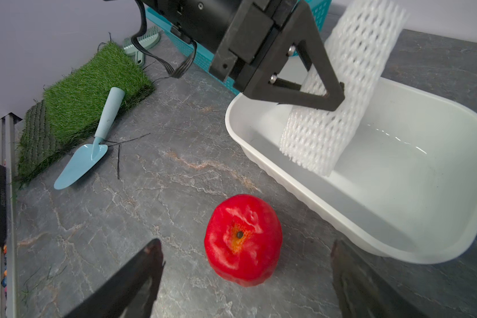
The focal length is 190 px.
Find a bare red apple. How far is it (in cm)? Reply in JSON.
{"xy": [243, 240], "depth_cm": 15.4}
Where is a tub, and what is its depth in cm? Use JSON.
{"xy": [398, 183], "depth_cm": 21.4}
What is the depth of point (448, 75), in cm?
28.2
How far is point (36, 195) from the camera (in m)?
0.328
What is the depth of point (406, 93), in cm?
19.9
